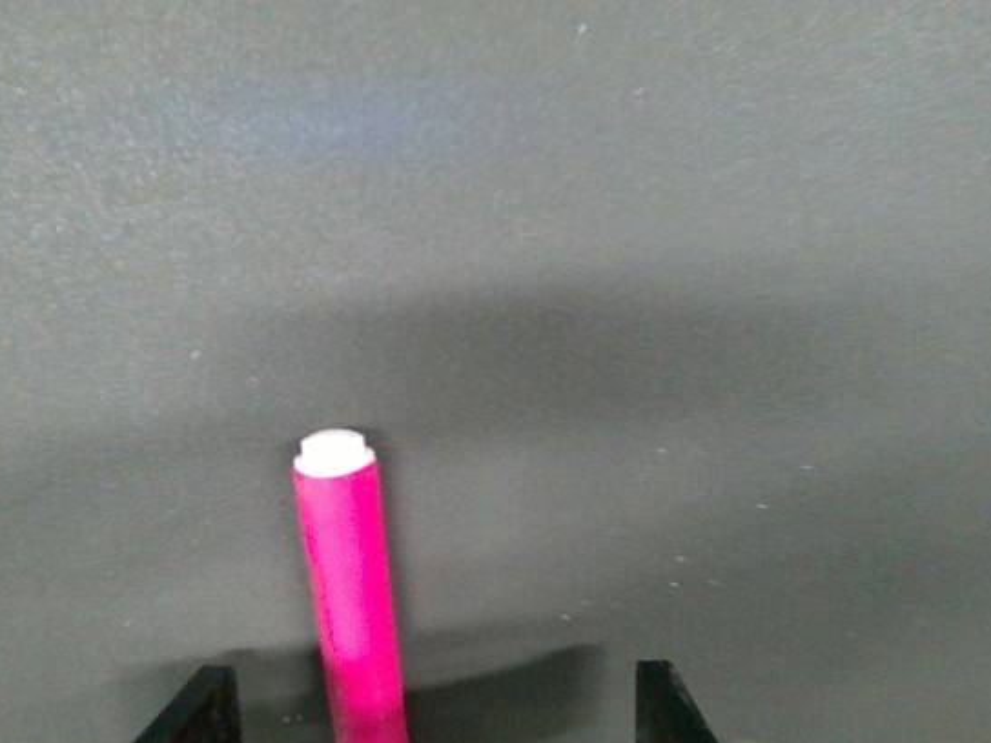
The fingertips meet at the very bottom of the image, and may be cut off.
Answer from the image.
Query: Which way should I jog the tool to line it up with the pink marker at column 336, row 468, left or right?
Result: left
